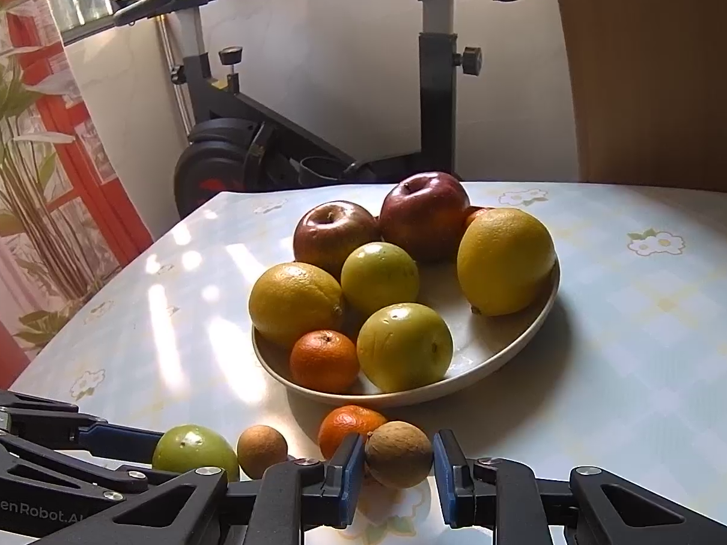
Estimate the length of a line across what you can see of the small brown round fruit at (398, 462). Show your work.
Physical size: about 2.2 cm
Opposite edges: (398, 421), (398, 489)
Size in pixels = 489 - 421 = 68 px
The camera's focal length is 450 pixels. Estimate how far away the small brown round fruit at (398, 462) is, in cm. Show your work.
Depth = focal length * physical size / size in pixels = 450 * 2.2 / 68 = 14.6 cm
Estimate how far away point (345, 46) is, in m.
0.962
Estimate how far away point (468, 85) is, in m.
0.935
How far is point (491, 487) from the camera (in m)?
0.099
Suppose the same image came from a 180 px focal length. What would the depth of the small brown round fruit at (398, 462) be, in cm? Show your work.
Depth = focal length * physical size / size in pixels = 180 * 2.2 / 68 = 5.8 cm
